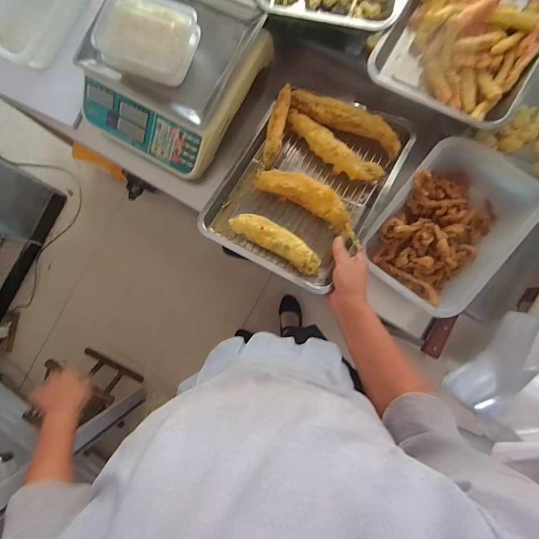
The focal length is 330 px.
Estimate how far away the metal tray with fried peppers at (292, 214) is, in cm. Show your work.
Opposite edges: (354, 102), (256, 264)
Actual size ≈ 36.0 cm
Size in pixels = √((354 - 256)² + (264 - 102)²) = 189 px
Depth = focal length · actual size / size in pixels = 330 · 36.0 / 189 = 62.9 cm
